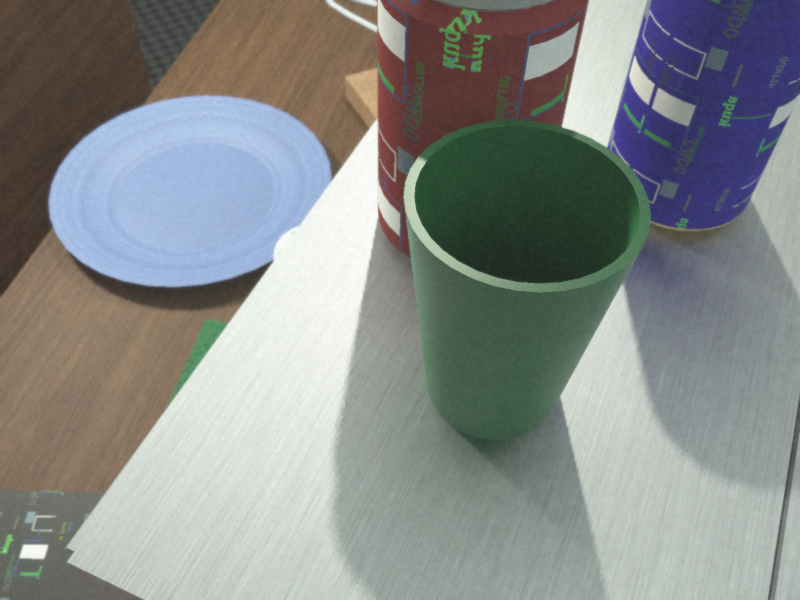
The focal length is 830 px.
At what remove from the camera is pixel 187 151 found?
0.831 m

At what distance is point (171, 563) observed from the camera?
0.866ft

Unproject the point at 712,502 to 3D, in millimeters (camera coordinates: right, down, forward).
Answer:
(106, 68, 281)

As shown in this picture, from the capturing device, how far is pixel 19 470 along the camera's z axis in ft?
2.002

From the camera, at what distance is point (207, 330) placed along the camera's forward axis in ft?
2.112

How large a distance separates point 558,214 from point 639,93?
0.087 metres

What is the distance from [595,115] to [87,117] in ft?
2.805

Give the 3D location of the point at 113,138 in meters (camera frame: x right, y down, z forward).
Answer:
(-0.284, -0.160, 0.824)

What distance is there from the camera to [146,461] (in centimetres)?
28.7

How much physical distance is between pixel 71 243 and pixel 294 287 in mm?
463

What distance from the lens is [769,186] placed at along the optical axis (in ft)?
1.251

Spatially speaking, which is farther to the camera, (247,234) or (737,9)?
(247,234)

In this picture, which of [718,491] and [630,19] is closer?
[718,491]

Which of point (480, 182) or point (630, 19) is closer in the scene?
point (480, 182)

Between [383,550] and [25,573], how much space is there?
0.388 m

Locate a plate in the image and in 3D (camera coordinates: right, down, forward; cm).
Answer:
[187,190], at (-20.3, -10.5, 79.5)

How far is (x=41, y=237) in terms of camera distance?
1.041m

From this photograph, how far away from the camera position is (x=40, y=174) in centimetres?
101.2
